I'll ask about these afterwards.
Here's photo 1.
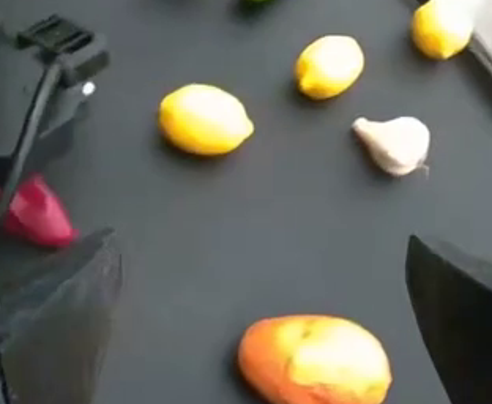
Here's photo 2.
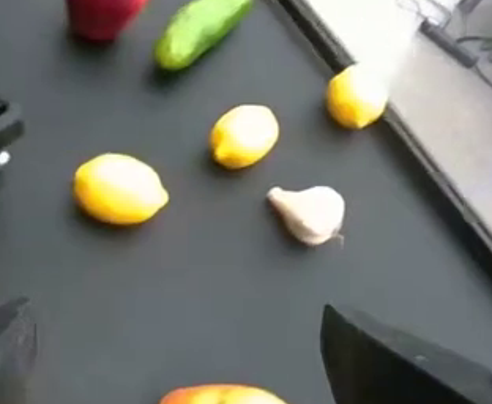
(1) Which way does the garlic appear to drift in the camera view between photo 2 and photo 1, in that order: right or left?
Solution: Right
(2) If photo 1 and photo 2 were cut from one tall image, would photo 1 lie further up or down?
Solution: Down
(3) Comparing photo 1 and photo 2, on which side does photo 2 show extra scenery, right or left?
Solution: Right
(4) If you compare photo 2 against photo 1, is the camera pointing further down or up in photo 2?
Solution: Up
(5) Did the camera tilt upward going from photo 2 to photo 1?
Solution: No
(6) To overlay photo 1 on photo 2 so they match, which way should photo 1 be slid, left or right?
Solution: Left
